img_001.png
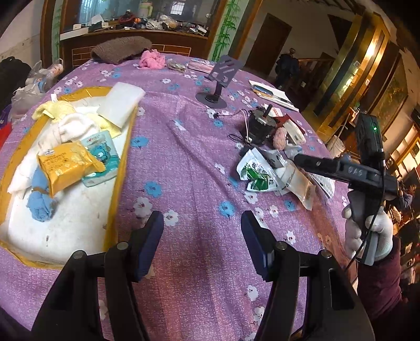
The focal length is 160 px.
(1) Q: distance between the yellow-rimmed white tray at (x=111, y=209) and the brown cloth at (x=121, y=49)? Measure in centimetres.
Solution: It's about 55.5 centimetres.
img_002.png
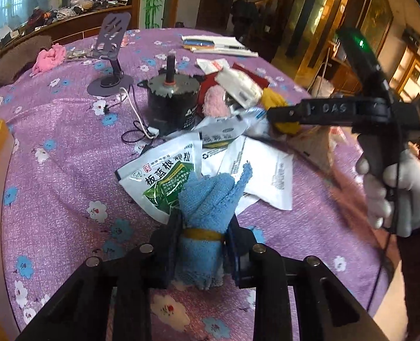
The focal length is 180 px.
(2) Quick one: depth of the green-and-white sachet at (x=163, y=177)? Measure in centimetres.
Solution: Close to 14.2 centimetres.
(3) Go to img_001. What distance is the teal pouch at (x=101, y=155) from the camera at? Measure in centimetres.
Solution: The teal pouch at (x=101, y=155) sits about 17.1 centimetres away.
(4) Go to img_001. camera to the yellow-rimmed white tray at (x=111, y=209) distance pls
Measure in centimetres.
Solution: 11.8 centimetres or so.
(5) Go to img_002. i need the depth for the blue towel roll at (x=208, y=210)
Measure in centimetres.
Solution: The camera is 10.0 centimetres from the blue towel roll at (x=208, y=210).
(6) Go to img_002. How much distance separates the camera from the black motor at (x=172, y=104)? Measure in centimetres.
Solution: 16.5 centimetres.
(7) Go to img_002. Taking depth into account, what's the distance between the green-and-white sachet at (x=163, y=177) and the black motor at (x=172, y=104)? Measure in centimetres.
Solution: My estimate is 7.3 centimetres.
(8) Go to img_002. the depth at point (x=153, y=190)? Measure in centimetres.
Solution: It's 14.0 centimetres away.
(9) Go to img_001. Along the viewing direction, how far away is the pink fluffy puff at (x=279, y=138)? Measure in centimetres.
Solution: 28.9 centimetres from the camera.
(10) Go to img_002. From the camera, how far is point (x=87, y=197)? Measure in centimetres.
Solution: Roughly 13.1 centimetres from the viewpoint.
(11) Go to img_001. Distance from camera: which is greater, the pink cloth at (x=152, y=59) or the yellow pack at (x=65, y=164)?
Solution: The pink cloth is the farther one.
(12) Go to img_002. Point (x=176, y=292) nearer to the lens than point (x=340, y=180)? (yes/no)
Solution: Yes
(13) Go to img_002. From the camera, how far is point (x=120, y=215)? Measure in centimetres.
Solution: Estimated at 13.3 centimetres.
